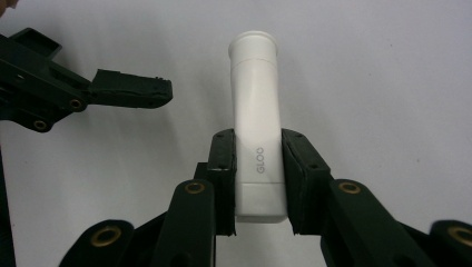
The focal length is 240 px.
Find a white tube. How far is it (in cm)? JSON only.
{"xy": [255, 128], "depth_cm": 8.2}
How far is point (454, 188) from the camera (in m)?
0.18
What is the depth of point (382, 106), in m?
0.20
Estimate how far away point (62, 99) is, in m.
0.12
